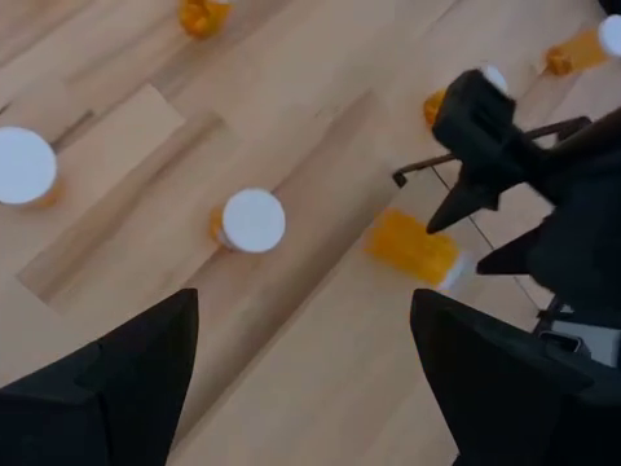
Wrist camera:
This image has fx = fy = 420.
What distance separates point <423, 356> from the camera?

10.1cm

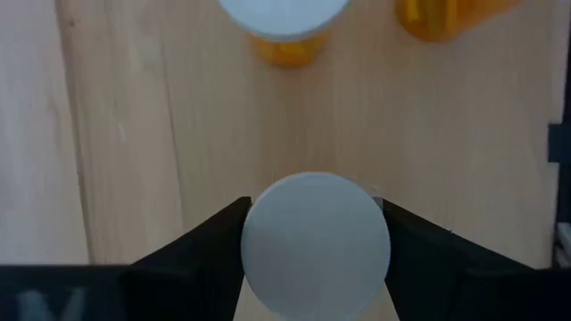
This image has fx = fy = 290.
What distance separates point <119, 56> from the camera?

19.6cm

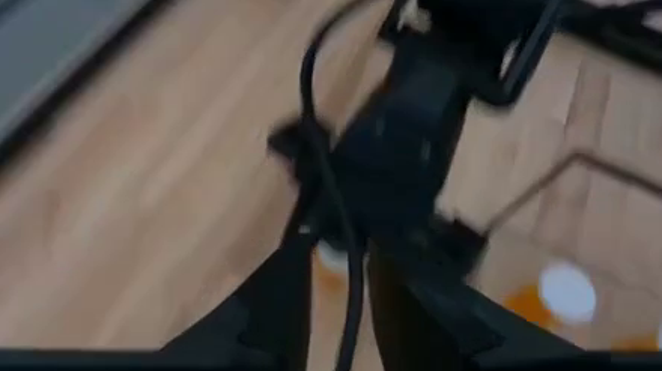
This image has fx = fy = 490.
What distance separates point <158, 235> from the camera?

47.4cm

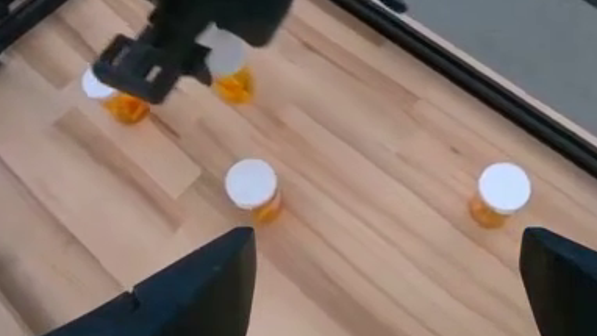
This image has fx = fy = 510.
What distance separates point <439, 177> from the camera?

51.0cm

